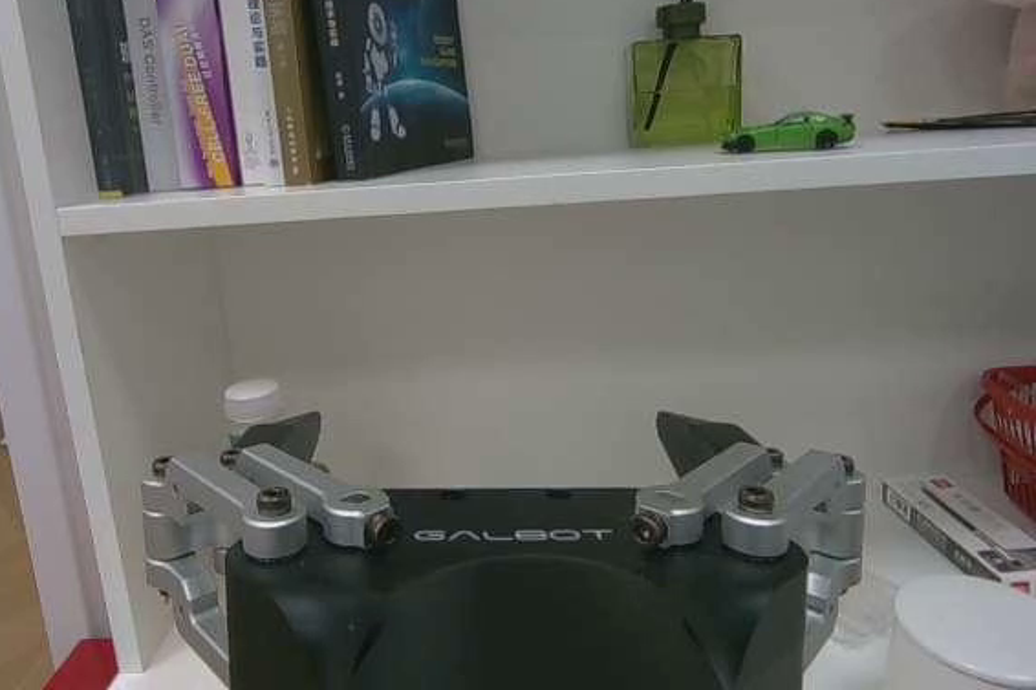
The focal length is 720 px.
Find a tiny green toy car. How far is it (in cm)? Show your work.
Location: (806, 130)
Opposite edges: (730, 134), (854, 128)
Size in the image = √((854 - 730)² + (134 - 128)²) = 124 px
Real size ≈ 7.3 cm
Depth = focal length · real size / size in the image = 720 · 7.3 / 124 = 42.4 cm
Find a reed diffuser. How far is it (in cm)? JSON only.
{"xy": [689, 75], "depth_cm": 60.5}
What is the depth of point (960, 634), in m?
0.380
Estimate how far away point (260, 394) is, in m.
0.450
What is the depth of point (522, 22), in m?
0.641
